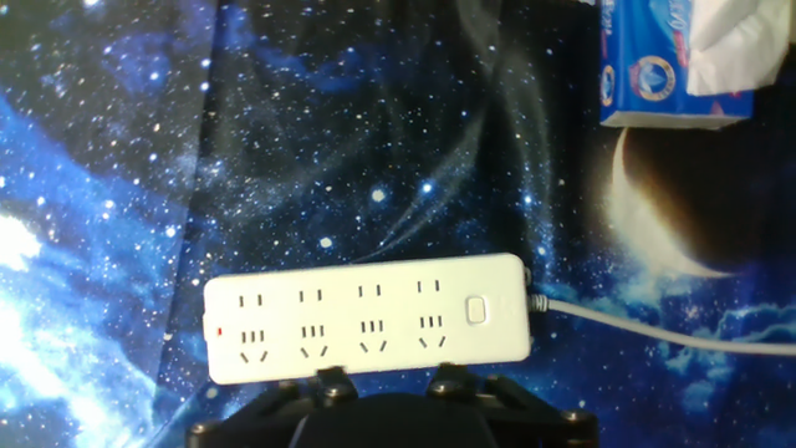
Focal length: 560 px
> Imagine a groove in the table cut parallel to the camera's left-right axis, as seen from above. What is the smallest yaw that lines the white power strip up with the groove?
4°.
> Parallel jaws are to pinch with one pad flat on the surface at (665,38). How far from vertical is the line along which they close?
1°.
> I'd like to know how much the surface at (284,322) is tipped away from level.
2°.
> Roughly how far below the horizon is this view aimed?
89°.
